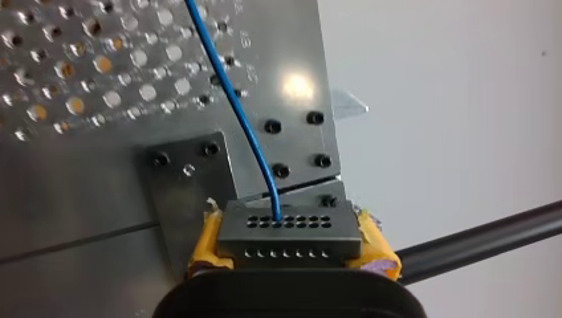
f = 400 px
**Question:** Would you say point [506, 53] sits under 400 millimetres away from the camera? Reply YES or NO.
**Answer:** YES

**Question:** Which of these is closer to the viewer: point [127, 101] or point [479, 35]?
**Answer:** point [127, 101]

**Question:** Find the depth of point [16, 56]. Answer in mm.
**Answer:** about 213 millimetres

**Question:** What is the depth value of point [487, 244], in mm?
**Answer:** about 358 millimetres

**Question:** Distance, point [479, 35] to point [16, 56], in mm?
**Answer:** about 321 millimetres

